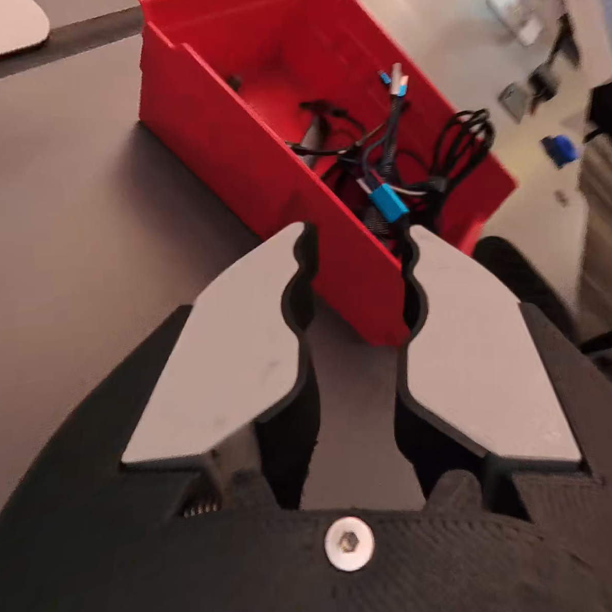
Of the point at (11, 292) and the point at (352, 484), which lies nearer to the camera?
Answer: point at (11, 292)
what's the real distance the point at (193, 95) to the point at (352, 484)
Measure in centimetres. Digits only.
Answer: 28.7
If I'm looking through this camera, how far away is the point at (534, 393), in centimetres? Digits only.
Answer: 7.0
Measure how far the point at (87, 507) and the point at (187, 94) are from each other. Measure in centimetres. Digits only.
Answer: 26.4
Give me the depth of the point at (87, 507). Measure in centimetres. Digits only.
Answer: 6.6
How distant is the point at (11, 292) from the point at (82, 333), in centimetres? Digits only.
Answer: 4.2
Checking: how far is the point at (193, 95) from my camera right now, in centimetres? Digits only.
Answer: 26.2
